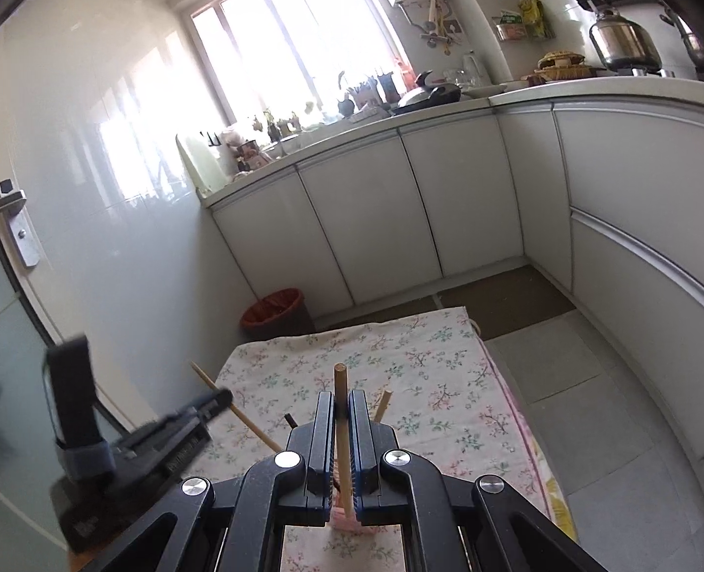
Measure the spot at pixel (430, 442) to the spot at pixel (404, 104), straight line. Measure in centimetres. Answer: A string stretched from the spot at pixel (430, 442) to the spot at pixel (404, 104) would measure 123.0 centimetres.
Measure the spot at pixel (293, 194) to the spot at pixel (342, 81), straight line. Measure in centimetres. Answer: A string stretched from the spot at pixel (293, 194) to the spot at pixel (342, 81) would measure 85.5 centimetres.
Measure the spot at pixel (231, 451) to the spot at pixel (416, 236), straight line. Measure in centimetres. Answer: A string stretched from the spot at pixel (231, 451) to the spot at pixel (416, 236) would measure 98.5 centimetres.
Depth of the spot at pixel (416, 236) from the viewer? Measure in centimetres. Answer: From the viewpoint of this photo, the spot at pixel (416, 236) is 117.4 centimetres away.
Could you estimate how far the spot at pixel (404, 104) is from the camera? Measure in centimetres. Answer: Along the camera's viewing axis, the spot at pixel (404, 104) is 110.6 centimetres out.
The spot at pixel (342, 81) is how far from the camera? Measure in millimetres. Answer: In this image, the depth of the spot at pixel (342, 81) is roughly 1391 millimetres.
